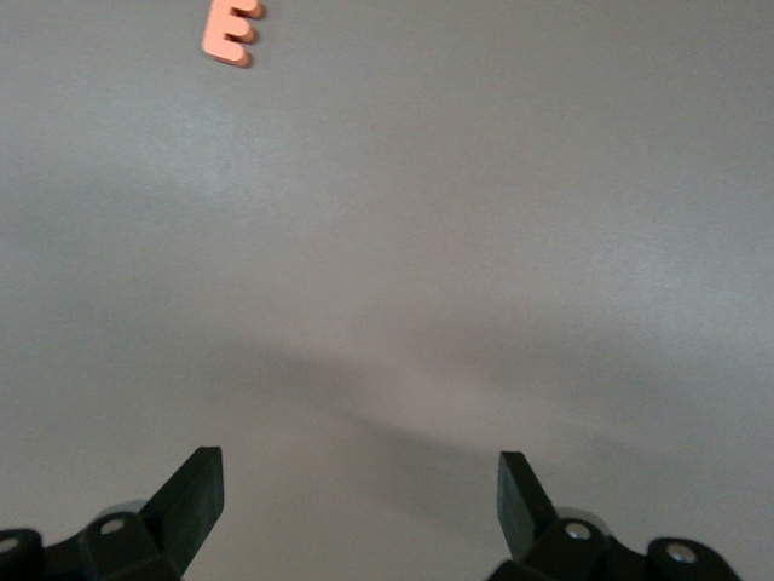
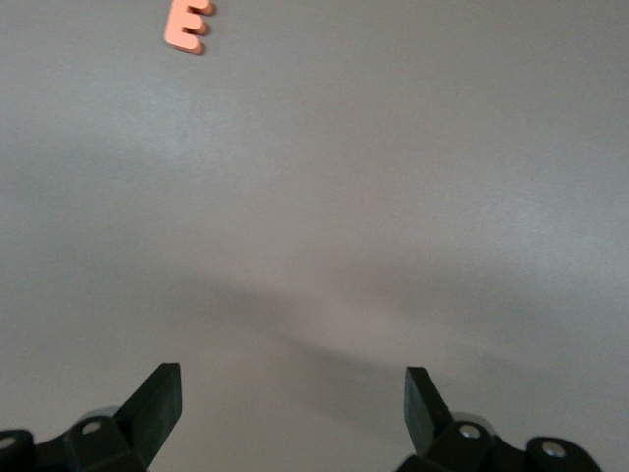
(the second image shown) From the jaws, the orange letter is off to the left as seen in the photo.
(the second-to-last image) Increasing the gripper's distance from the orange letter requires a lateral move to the right.
